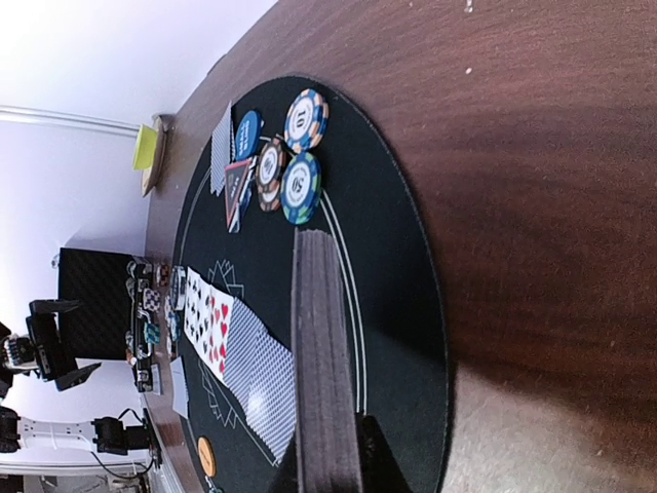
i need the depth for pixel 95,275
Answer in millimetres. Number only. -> 771
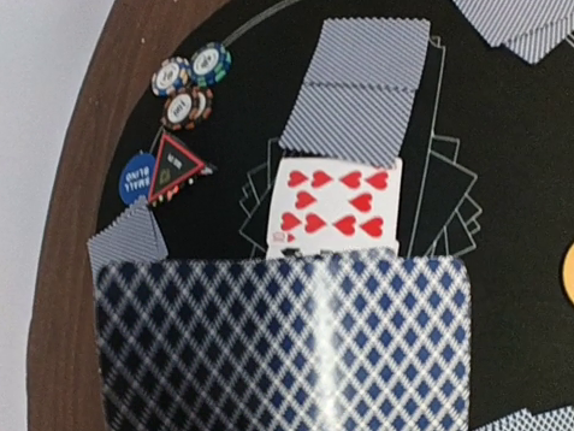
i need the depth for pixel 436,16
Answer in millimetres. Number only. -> 259
